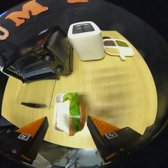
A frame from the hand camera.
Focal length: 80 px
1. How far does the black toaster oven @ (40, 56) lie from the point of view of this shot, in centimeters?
20.3
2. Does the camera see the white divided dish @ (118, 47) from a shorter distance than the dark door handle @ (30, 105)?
No
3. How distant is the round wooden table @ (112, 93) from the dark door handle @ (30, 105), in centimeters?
34.7
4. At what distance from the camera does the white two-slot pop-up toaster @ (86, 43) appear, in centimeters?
24.7
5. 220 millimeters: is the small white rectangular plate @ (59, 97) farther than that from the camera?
Yes
